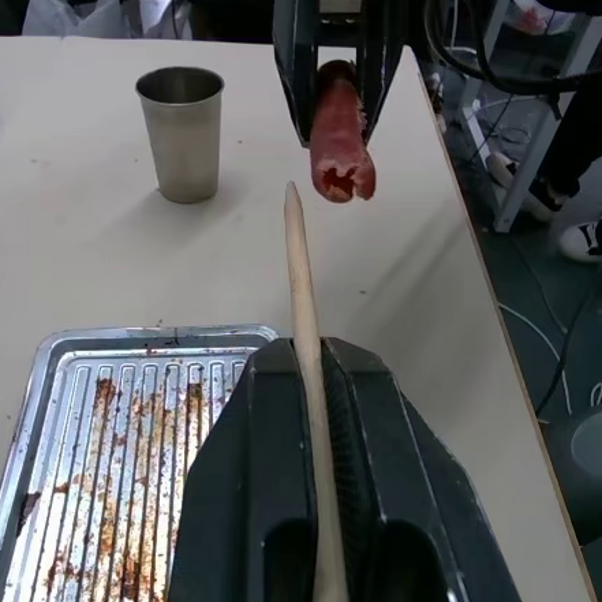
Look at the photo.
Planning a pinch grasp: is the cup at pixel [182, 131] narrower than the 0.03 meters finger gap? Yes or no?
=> No
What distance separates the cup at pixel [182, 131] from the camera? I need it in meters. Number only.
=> 0.363
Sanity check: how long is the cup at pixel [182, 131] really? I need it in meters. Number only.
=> 0.096
